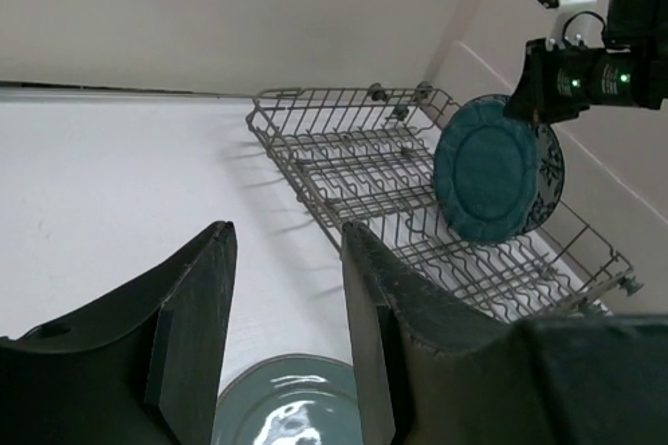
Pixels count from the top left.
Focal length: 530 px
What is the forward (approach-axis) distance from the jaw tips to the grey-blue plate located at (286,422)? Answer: 41 mm
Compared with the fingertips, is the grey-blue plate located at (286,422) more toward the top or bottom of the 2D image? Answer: Bottom
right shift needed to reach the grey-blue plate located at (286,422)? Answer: No
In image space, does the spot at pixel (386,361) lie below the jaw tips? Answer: Yes
